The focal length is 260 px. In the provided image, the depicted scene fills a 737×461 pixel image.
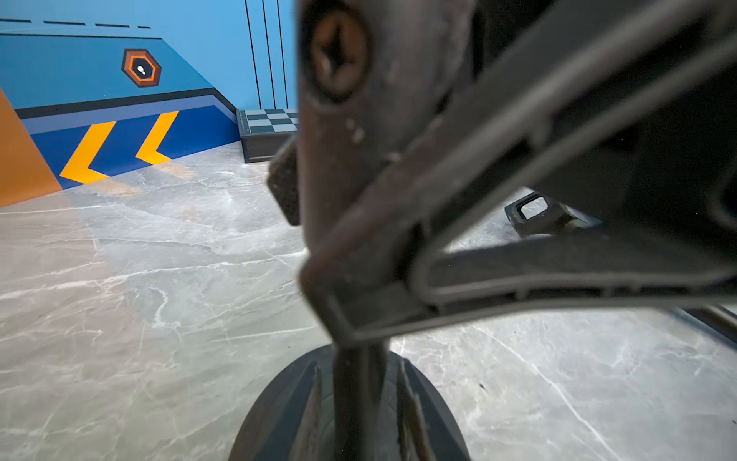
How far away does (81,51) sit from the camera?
1.004ft

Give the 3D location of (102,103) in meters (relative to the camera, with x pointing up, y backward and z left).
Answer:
(0.150, -0.336, 0.338)

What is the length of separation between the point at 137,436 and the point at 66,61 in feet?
1.311

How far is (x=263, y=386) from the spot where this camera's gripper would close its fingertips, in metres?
0.089

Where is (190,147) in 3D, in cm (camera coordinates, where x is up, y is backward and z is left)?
(12.7, -44.3, 29.3)

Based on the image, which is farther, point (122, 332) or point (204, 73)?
point (204, 73)

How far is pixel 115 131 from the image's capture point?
356mm

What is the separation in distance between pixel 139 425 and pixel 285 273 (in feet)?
0.386

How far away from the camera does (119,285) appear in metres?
0.202

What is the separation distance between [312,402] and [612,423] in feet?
0.605

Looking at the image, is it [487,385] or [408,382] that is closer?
[408,382]

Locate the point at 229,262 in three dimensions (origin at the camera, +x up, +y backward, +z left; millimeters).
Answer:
(-30, -229, 116)

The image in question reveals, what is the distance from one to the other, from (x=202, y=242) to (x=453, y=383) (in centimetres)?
24.0

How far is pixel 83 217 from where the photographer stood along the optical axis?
0.266 metres

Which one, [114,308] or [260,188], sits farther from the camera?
[260,188]

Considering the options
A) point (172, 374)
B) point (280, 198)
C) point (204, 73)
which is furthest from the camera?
point (204, 73)

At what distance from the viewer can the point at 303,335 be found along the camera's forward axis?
0.178 m

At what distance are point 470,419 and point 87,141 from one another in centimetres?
50.5

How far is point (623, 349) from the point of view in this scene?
0.609 feet

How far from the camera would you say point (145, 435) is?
5.11 inches

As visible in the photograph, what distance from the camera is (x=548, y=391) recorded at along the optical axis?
159 millimetres

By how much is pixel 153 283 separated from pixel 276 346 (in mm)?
119

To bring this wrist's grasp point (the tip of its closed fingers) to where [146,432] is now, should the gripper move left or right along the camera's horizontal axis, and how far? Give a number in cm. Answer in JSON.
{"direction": "left", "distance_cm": 10.9}

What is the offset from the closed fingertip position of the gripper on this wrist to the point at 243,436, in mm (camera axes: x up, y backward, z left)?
(-46, -31, 58)

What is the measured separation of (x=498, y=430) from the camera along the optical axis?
141 mm

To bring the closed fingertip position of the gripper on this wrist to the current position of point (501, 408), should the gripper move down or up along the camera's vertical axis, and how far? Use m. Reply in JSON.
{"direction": "down", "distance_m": 0.049}

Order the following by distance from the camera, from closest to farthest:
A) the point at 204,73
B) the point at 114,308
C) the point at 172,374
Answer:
the point at 172,374 → the point at 114,308 → the point at 204,73
